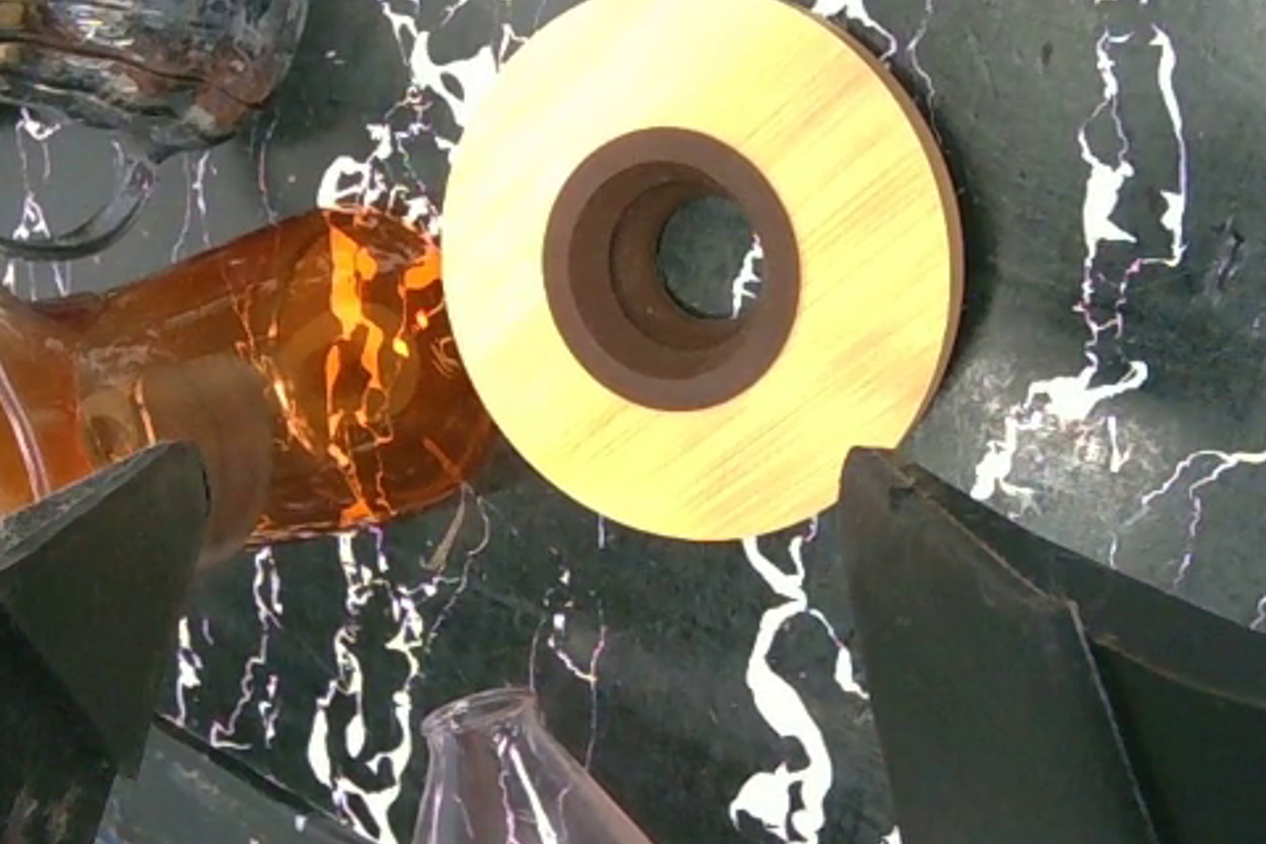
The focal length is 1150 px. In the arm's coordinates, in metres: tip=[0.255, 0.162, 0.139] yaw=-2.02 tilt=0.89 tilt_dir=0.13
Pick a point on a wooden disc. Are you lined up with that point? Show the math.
Wooden disc: pixel (681, 90)
Where the gripper would land if lowered straight down: (799, 352)
Gap right in the image ≈ -0.027 m
Gap up in the image ≈ 0.053 m
Image right, in the arm's axes = (cos(yaw), sin(yaw)) = (cos(-2.02), sin(-2.02)) = (-0.434, -0.901)
Image up, in the arm's axes = (-sin(yaw), cos(yaw)) = (0.901, -0.434)
Move = gap right × image right + gap up × image up = -0.027 × (-0.434, -0.901) + 0.053 × (0.901, -0.434) = (0.059, 0.001) m
Goal = tip + move = (0.255, 0.162) + (0.059, 0.001) = (0.314, 0.163) m
Length of the move = √(0.059² + 0.001²) = 0.059 m
Lined up (within 0.02 m)? 0.059 ≥ 0.02, so no
